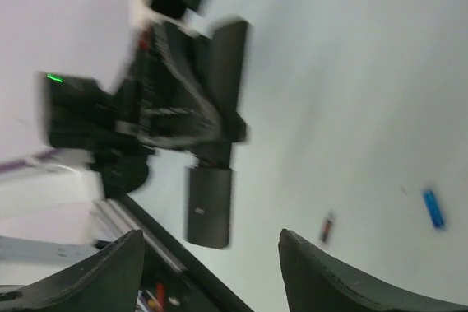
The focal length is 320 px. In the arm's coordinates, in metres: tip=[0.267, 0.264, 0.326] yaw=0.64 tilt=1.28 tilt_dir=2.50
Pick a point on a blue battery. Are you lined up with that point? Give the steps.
Blue battery: at (429, 197)
Where the gripper would land if it went straight down: (395, 267)
Error right in the image ≈ 0.048 m
Error up in the image ≈ 0.071 m
Image right, in the arm's axes = (cos(yaw), sin(yaw)) = (cos(0.64), sin(0.64)) = (0.802, 0.597)
Image up, in the arm's axes = (-sin(yaw), cos(yaw)) = (-0.597, 0.802)
Move = error right × image right + error up × image up = 0.048 × (0.802, 0.597) + 0.071 × (-0.597, 0.802) = (-0.004, 0.086) m
Goal = tip + move = (0.267, 0.264) + (-0.004, 0.086) = (0.263, 0.350) m
Length of the move = √((-0.004)² + 0.086²) = 0.086 m
Lined up (within 0.02 m)? 0.086 ≥ 0.02, so no
